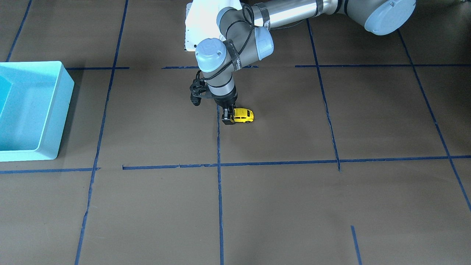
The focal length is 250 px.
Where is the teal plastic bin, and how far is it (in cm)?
(35, 97), 90.1 cm
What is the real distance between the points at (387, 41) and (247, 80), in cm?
64.7
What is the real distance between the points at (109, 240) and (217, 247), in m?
0.311
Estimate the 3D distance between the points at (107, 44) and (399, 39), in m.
1.227
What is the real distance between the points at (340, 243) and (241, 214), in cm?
30.1
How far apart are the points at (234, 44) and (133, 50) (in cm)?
57.1
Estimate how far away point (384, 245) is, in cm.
75.6
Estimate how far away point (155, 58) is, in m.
1.007
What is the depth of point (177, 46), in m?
1.025
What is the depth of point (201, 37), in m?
1.034
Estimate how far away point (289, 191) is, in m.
0.808
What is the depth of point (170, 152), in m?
0.843
